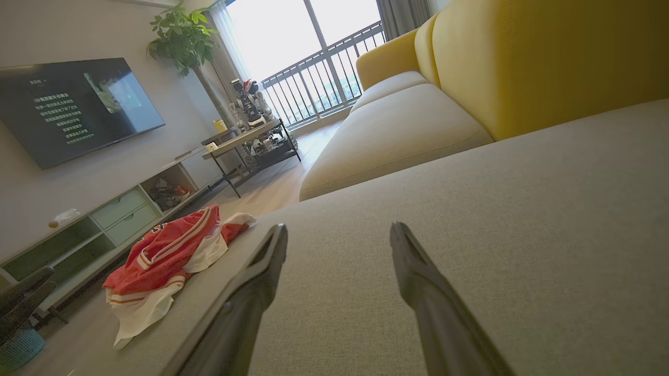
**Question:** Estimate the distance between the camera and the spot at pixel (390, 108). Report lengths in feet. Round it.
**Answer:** 4 ft.

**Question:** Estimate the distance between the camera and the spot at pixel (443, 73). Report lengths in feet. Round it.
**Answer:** 4 ft.

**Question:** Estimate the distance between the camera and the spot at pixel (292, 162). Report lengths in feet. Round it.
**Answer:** 9 ft.

